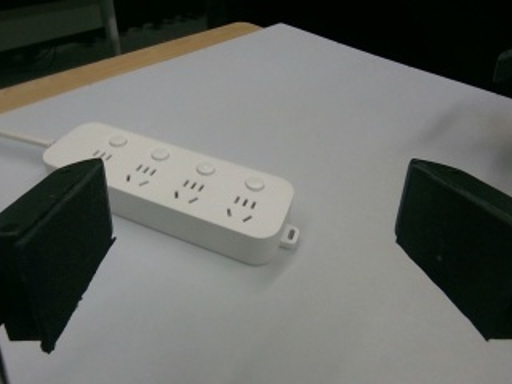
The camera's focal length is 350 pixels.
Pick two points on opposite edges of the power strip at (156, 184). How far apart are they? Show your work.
Real size ≈ 21.5 cm
Endpoints: (49, 149), (298, 232)
Size in pixels = √((298 − 49)² + (232 − 149)²) = 262 px
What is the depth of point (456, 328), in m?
0.23
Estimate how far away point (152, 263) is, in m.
0.25
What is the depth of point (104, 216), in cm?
9.2
